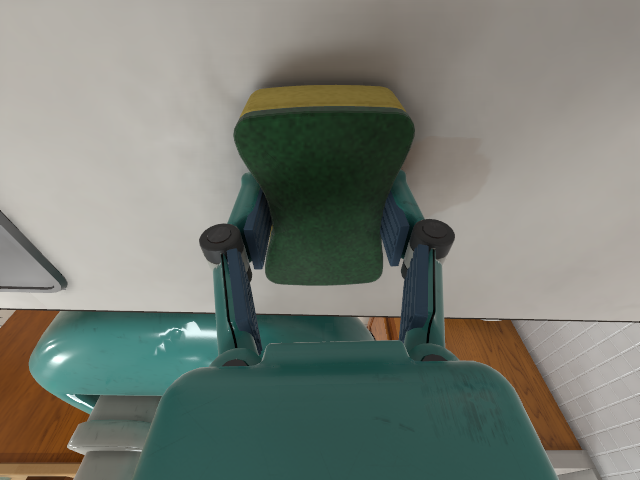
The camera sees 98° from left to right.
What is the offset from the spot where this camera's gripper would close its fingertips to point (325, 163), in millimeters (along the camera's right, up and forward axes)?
(0, 11, -31)

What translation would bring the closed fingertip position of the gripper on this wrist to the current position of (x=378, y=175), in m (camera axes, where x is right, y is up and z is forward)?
(0.021, 0.008, -0.026)

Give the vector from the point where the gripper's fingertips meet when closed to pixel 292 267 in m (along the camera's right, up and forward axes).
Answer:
(-0.017, -0.032, 0.012)

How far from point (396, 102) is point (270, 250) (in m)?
0.087

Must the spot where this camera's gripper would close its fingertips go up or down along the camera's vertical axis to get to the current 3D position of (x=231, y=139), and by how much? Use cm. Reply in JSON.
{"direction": "up", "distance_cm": 3.0}

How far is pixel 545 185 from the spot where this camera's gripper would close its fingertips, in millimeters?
122

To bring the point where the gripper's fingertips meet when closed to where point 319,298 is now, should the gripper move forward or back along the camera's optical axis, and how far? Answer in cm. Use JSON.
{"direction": "forward", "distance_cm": 8.9}

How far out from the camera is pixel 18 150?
0.134 metres

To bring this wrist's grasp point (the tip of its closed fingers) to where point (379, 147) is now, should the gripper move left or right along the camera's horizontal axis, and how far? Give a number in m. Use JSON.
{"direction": "right", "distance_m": 0.020}

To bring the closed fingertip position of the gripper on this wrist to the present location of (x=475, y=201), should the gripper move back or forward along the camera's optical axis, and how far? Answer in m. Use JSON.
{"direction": "forward", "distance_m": 0.022}

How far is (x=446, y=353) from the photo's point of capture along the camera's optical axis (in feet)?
0.226

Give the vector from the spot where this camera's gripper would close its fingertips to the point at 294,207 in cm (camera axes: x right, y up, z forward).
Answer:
(-1.3, -0.4, -1.6)

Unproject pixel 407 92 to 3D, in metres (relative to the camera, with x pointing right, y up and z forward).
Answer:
(0.037, 0.063, 0.117)

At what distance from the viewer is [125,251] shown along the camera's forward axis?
18.4 cm

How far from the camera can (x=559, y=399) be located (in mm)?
1090

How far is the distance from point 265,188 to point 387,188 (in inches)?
2.00

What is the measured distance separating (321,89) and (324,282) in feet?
0.314

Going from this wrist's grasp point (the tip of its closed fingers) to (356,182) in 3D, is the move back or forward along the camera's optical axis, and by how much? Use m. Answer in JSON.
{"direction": "back", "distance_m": 0.024}

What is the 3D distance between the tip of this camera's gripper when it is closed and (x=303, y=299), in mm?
112

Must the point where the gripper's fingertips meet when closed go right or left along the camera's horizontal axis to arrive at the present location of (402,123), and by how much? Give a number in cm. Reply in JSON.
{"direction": "right", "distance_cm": 2.6}
